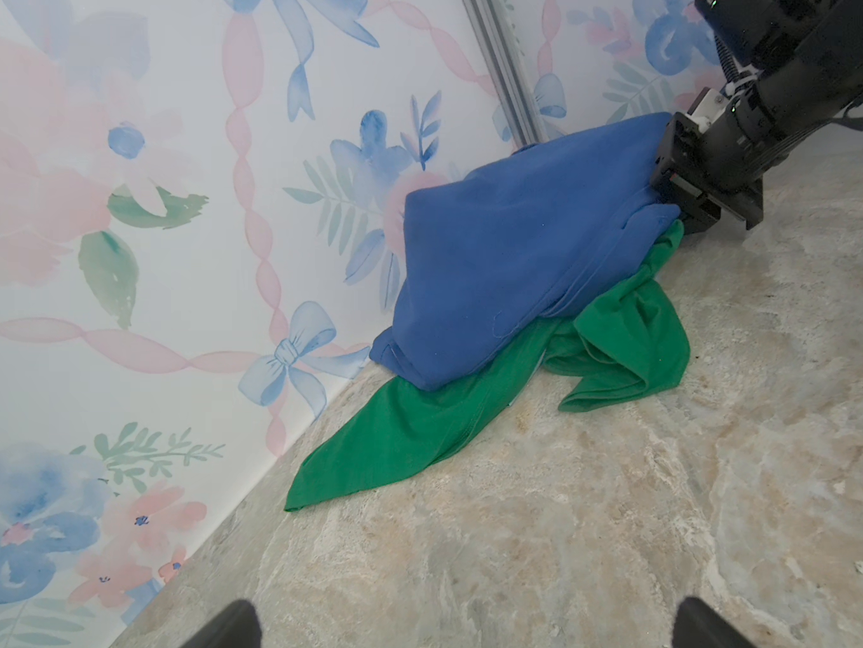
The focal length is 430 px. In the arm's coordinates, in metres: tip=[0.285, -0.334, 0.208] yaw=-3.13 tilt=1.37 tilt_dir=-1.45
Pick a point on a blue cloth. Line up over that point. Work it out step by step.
Blue cloth: pixel (513, 249)
Where the gripper would land: below the image
Offset right in the image ≈ 0.009 m
Offset up in the image ≈ 0.327 m
Image right, in the arm's axes = (cos(yaw), sin(yaw)) = (cos(-3.13), sin(-3.13)) = (-1.000, -0.012)
Image up, in the arm's axes = (-sin(yaw), cos(yaw)) = (0.012, -1.000)
Move = offset right * image right + offset up * image up = 0.009 * (-1.000, -0.012) + 0.327 * (0.012, -1.000) = (-0.005, -0.327) m
Goal = tip + move = (0.285, -0.334) + (-0.005, -0.327) = (0.280, -0.661) m
Length of the move = sqrt((-0.005)^2 + (-0.327)^2) = 0.327 m
Already lined up (within 0.02 m)? 0.327 >= 0.02, so no
